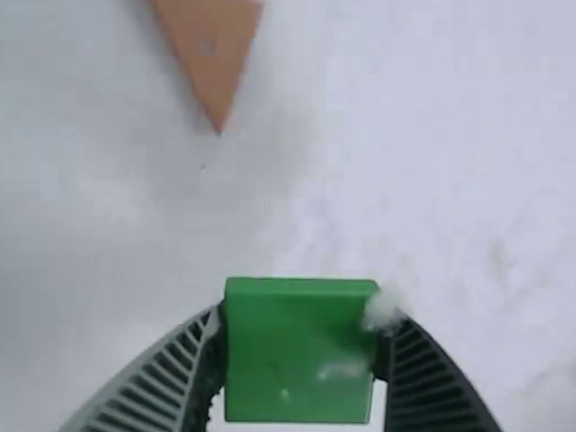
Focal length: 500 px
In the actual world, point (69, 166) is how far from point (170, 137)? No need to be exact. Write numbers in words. thirty millimetres
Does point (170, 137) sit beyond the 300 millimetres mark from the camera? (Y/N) N
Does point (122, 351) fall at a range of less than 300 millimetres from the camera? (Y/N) Y
